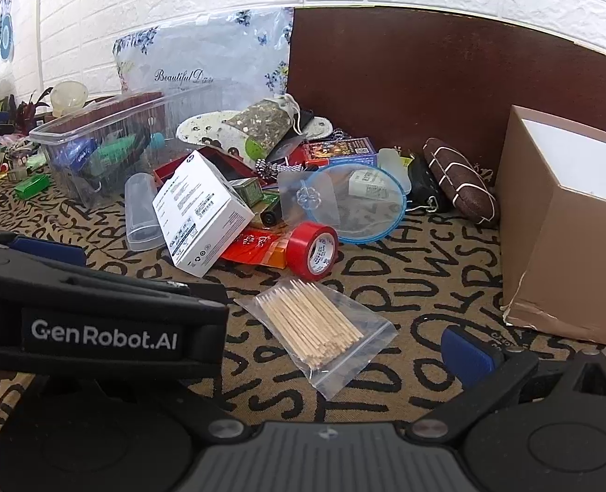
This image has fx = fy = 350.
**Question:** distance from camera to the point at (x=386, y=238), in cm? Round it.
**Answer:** Approx. 33 cm

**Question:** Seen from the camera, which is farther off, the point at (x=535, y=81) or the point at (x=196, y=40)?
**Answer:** The point at (x=196, y=40)

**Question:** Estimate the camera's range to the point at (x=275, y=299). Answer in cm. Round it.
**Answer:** Approx. 26 cm

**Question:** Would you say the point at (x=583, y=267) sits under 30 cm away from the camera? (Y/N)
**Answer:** Y

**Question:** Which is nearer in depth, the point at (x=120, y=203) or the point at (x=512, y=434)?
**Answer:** The point at (x=512, y=434)

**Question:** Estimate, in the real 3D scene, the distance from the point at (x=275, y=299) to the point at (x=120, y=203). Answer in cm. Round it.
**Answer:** Approx. 29 cm

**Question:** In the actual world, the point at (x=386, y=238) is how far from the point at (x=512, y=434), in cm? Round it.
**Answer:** Approx. 29 cm

